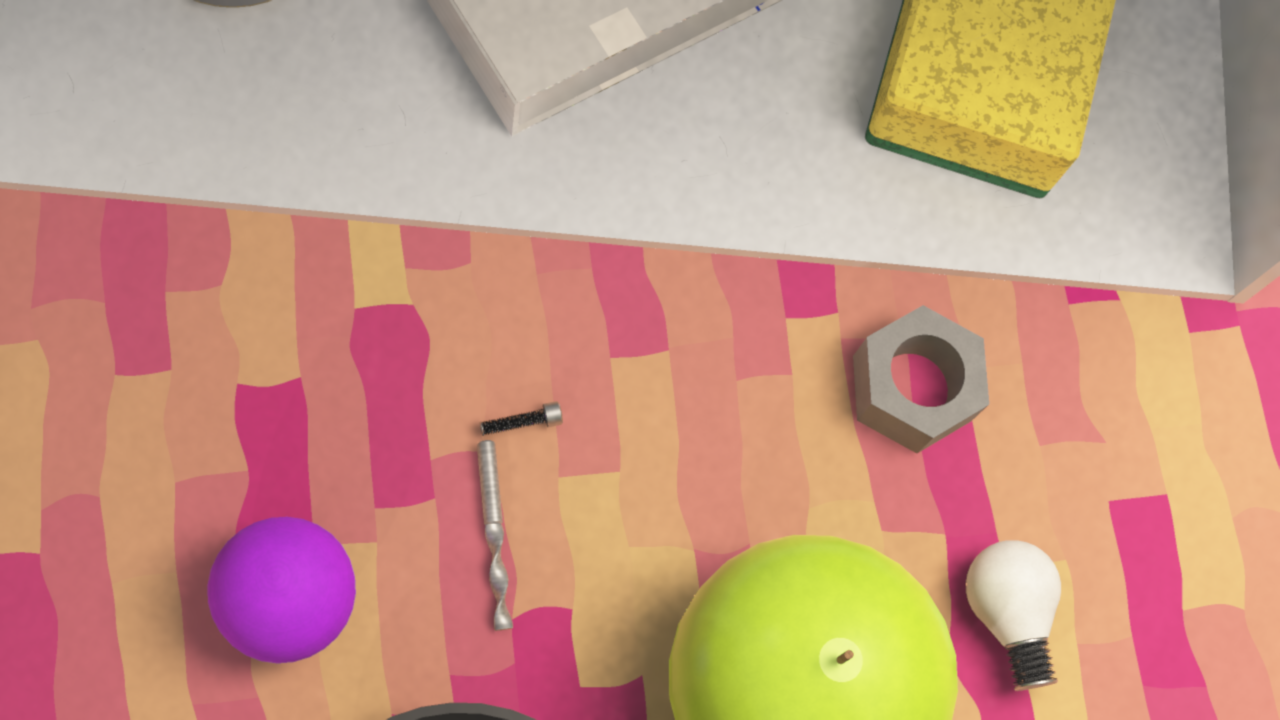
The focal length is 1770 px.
Query: Please tell me the depth of the ball at pixel (281, 590) as seen from the camera.
Result: The ball at pixel (281, 590) sits about 501 millimeters away.
Query: For this image, determine the depth of the bulb at pixel (1017, 605).
Result: The camera is 540 millimeters from the bulb at pixel (1017, 605).
Query: How wide is the nut at pixel (940, 349), for grasping purposes?
Result: 47 millimeters or so.
Query: Ignore everything else; how wide is the ball at pixel (281, 590)?
Result: 42 millimeters or so.
